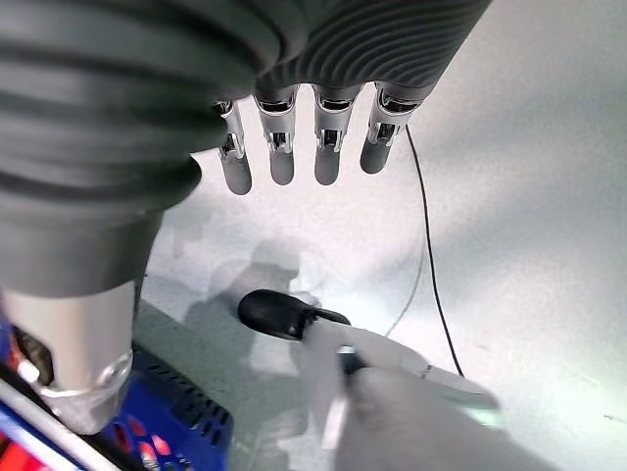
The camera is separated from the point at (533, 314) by 54.1 centimeters.
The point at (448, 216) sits 56.1 centimeters from the camera.
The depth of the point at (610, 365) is 53.1 centimeters.
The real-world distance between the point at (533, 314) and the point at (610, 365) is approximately 16.1 centimeters.
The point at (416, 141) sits 57.6 centimeters from the camera.
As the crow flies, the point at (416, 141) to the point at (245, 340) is 46.9 centimeters.
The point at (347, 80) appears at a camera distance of 8.1 centimeters.
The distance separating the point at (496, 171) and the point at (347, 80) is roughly 61.3 centimeters.
